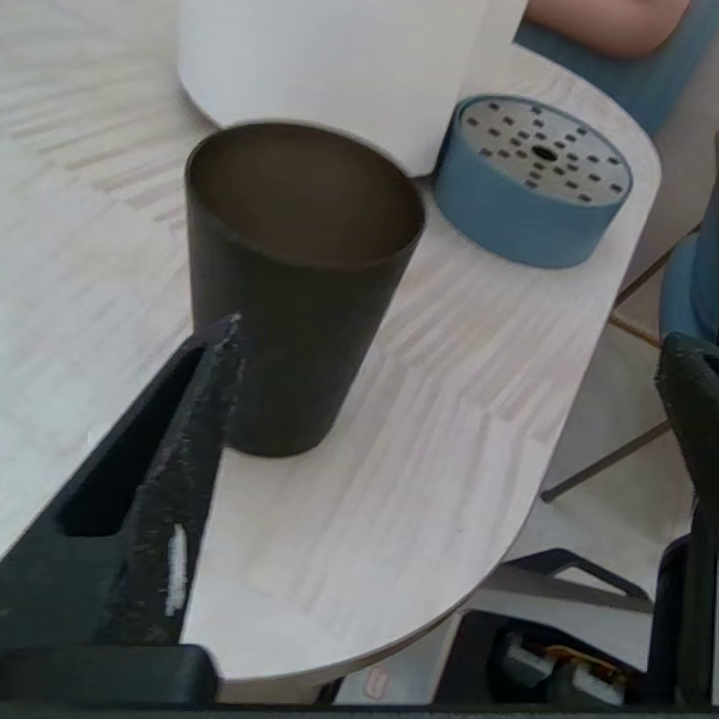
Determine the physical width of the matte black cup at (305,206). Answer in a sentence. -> The width across the matte black cup at (305,206) works out to 7.2 centimetres.
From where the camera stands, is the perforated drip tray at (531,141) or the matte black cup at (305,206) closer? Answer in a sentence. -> Between the perforated drip tray at (531,141) and the matte black cup at (305,206), the one closer to the camera is the matte black cup.
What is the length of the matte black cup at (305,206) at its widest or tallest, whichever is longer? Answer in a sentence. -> From one end to the other, the matte black cup at (305,206) is roughly 13.2 centimetres.
